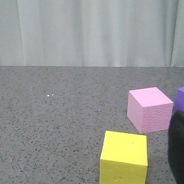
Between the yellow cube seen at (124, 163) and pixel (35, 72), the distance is 467mm.
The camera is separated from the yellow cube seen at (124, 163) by 315mm.
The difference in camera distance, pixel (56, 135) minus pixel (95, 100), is -112mm.
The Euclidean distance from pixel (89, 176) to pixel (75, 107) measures 199mm.
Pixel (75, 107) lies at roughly 546mm from the camera.
